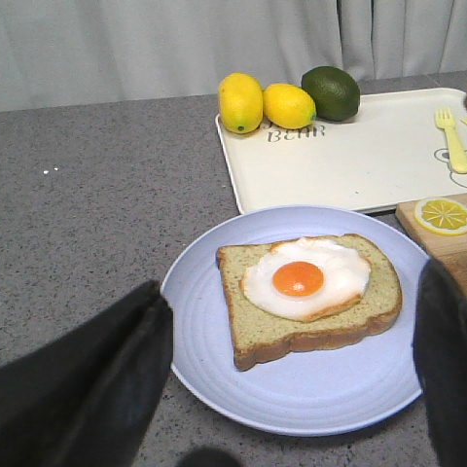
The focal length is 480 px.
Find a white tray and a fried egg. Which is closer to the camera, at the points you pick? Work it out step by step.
White tray: at (371, 162), depth: about 57.7 cm
Fried egg: at (307, 279), depth: about 37.0 cm
Compare the depths: 37.0 < 57.7
Answer: fried egg
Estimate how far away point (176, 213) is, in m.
0.49
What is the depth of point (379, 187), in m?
0.54
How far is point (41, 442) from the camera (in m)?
0.07
